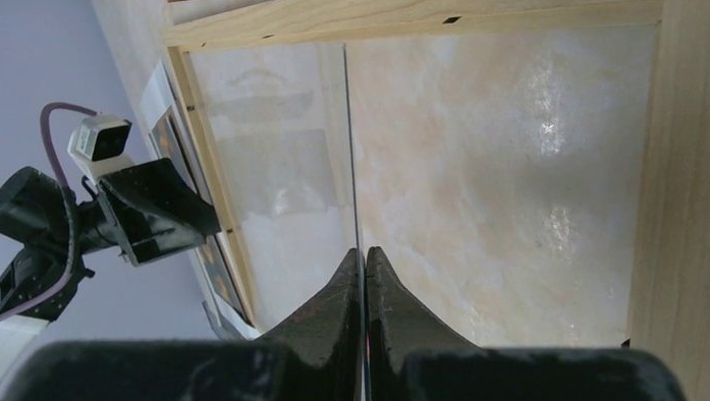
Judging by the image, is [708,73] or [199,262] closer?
[708,73]

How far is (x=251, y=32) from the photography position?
261 millimetres

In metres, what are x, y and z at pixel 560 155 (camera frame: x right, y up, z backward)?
(0.059, 0.013, -0.123)

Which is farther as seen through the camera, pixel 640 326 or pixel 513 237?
pixel 513 237

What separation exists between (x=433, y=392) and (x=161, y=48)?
547 mm

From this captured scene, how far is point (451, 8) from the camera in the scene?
12.8cm

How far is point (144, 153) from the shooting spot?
3.091 ft

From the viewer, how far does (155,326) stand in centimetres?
102.6

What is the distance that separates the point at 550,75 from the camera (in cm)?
11.7

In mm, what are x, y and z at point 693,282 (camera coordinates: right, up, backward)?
(83, -20, -102)

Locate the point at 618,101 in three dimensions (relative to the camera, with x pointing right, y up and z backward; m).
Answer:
(0.065, 0.024, -0.104)

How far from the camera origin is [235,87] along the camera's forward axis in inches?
13.06

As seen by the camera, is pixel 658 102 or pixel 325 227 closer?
pixel 658 102

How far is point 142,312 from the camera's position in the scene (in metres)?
1.01

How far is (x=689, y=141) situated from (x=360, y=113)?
0.13m

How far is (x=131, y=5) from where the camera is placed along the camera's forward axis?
1.782ft

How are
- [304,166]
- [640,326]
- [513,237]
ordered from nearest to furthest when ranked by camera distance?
[640,326] < [513,237] < [304,166]

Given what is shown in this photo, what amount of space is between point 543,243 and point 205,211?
433mm

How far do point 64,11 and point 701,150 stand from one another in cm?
104.7

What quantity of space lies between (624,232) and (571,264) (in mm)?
22

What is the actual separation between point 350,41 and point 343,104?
0.110 ft

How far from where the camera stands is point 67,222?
498mm

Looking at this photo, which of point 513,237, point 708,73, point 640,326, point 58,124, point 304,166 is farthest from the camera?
point 58,124
